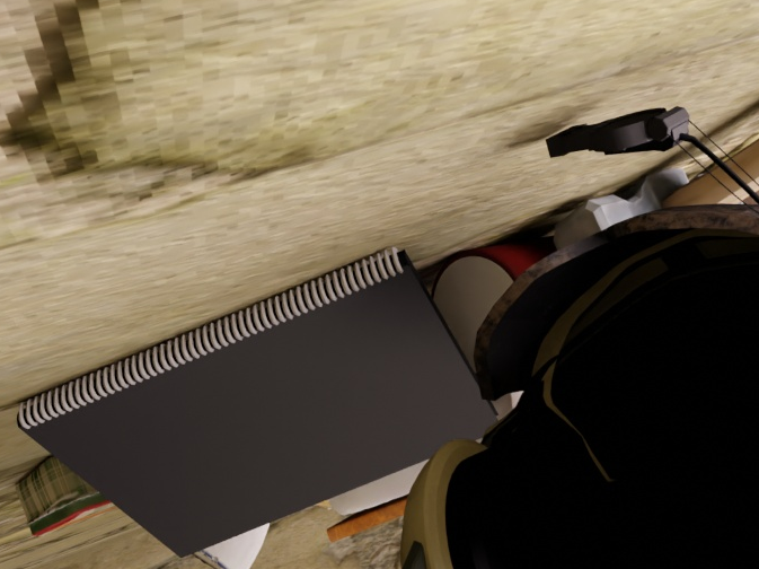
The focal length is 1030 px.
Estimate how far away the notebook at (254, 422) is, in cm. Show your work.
Edges: (87, 483), (449, 334)
Actual span ~ 20.8 cm
Apparent span = sqrt((449 - 87)**2 + (483 - 334)**2) = 391 px
Distance = focal length * actual span / apparent span = 1030 * 20.8 / 391 = 54.8 cm
